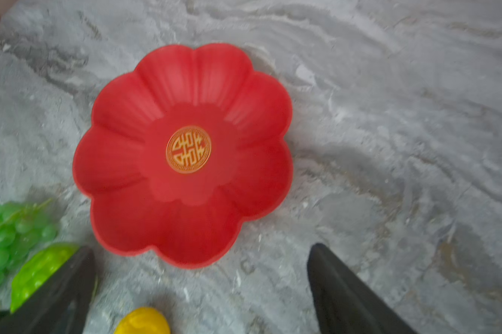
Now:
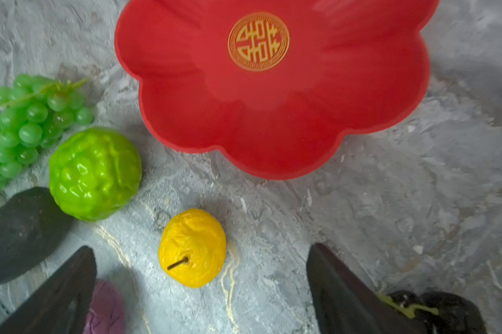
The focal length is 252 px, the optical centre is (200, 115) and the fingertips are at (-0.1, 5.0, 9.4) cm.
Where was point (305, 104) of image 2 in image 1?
[224, 195]
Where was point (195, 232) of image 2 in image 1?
[137, 330]
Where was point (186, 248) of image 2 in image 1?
out of view
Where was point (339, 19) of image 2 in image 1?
[242, 126]
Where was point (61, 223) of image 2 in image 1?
out of view
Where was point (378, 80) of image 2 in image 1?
[268, 172]
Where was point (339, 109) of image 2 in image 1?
[245, 197]
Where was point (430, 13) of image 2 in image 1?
[288, 123]
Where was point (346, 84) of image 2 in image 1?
[250, 176]
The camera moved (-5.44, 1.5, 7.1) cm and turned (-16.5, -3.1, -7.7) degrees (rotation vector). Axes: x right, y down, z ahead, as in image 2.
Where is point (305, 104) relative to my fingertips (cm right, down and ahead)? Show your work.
In image 1: (224, 195)
Lens distortion: small
Corrected for the turn = (224, 195) rotated by (16.5, 3.1, 7.7) degrees = (231, 124)
Disparity in x = 231 - 305 = -74 px
Pixels from centre = 231 - 200 = 31 px
Depth = (focal length * move right - pixels from centre * move ahead) / disparity = (252 * (-5.44) - 31 * 7.1) / (-74) = (-1370.88 - 220.1) / (-74) = -1590.98 / (-74) = 21.5 cm
Right of the camera = (x - centre x) * depth / focal length = (305 - 200) * 21.5 / 252 = 9.0 cm
Down from the camera = (y - centre y) * depth / focal length = (104 - 115) * 21.5 / 252 = -0.9 cm
Offset = (right, down, depth) - fingertips = (9.0, -0.9, 21.5) - (-0.1, 5.0, 9.4) = (9.1, -5.9, 12.1) cm
Is that point where the fingertips would close? no
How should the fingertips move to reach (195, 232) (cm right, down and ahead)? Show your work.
In image 1: (137, 330)
Lens distortion: small
Corrected for the turn = (137, 330) rotated by (16.5, 3.1, 7.7) degrees = (141, 218)
Disparity in x = 141 - 195 = -54 px
Pixels from centre = 141 - 200 = -59 px
Depth = (focal length * move right - pixels from centre * move ahead) / disparity = (252 * (-5.44) - (-59) * 7.1) / (-54) = (-1370.88 - (-418.9)) / (-54) = -951.98 / (-54) = 17.6 cm
Right of the camera ≈ -0.3 cm
Down from the camera ≈ 7.7 cm
Offset = (right, down, depth) - fingertips = (-0.3, 7.7, 17.6) - (-0.1, 5.0, 9.4) = (-0.2, 2.7, 8.2) cm
Is that point where the fingertips would close? no
